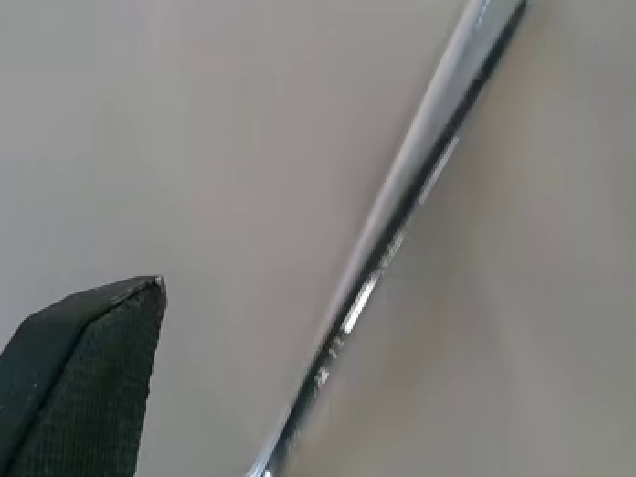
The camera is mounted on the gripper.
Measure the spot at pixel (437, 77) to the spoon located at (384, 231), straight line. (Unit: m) 0.036 metres
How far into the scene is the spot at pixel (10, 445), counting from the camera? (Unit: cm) 6.1 centimetres
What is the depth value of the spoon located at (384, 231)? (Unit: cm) 13.7 centimetres
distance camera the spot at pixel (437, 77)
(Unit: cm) 14.8 centimetres
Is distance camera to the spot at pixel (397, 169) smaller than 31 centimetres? Yes
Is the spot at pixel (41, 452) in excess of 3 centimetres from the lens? Yes
